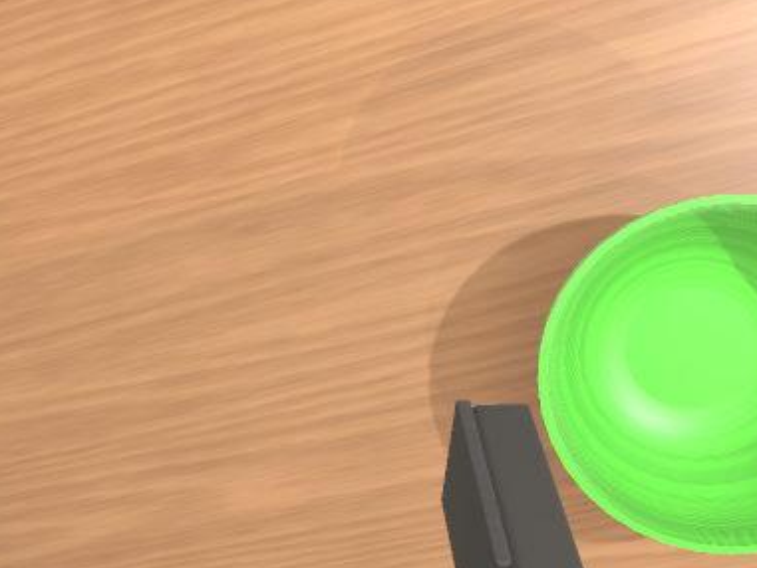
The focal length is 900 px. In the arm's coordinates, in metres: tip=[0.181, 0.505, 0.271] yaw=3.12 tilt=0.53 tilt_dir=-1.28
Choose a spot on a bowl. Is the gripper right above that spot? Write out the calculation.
Bowl: pixel (728, 374)
Where the gripper would land: (358, 240)
Error right in the picture ≈ 0.150 m
Error up in the picture ≈ -0.054 m
Picture right, in the arm's axes = (cos(yaw), sin(yaw)) = (cos(3.12), sin(3.12)) = (-1.000, 0.022)
Picture up, in the arm's axes = (-sin(yaw), cos(yaw)) = (-0.022, -1.000)
Move = error right × picture right + error up × picture up = 0.150 × (-1.000, 0.022) + (-0.054) × (-0.022, -1.000) = (-0.149, 0.057) m
Goal = tip + move = (0.181, 0.505) + (-0.149, 0.057) = (0.032, 0.562) m
Length of the move = √((-0.149)² + 0.057²) = 0.160 m
Lined up (within 0.02 m)? 0.160 ≥ 0.02, so no
